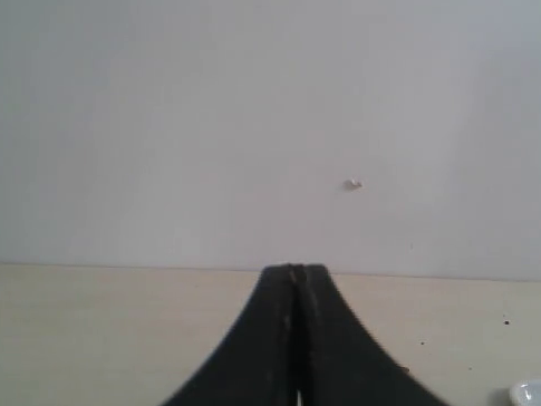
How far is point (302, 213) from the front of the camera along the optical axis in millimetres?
689

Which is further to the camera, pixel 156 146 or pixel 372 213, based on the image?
pixel 372 213

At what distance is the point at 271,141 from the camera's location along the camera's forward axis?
652 millimetres

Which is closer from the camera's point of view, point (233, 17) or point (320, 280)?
point (320, 280)

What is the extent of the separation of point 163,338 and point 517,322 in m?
0.39

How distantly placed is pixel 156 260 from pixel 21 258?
16.1 centimetres

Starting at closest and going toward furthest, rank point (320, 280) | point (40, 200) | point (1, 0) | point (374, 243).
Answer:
1. point (320, 280)
2. point (1, 0)
3. point (40, 200)
4. point (374, 243)

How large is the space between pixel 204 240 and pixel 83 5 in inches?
12.03

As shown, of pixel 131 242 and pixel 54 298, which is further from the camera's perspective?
pixel 131 242

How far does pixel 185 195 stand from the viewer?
2.204 feet

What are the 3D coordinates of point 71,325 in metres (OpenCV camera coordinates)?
(-0.199, 0.122, 0.575)

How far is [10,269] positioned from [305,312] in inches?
26.34

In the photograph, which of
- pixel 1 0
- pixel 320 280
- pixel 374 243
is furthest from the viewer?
pixel 374 243

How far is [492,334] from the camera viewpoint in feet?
1.99

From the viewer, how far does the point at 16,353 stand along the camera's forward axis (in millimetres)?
528

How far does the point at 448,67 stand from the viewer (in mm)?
628

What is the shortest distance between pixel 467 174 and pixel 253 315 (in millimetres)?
639

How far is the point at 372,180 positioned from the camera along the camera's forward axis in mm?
677

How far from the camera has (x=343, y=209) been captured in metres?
0.69

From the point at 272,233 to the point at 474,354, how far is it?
10.50 inches

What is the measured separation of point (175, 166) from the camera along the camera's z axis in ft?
2.16

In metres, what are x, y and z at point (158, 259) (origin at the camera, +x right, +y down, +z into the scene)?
(-0.139, 0.070, 0.702)

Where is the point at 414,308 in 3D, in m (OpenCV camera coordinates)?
(0.168, 0.122, 0.650)
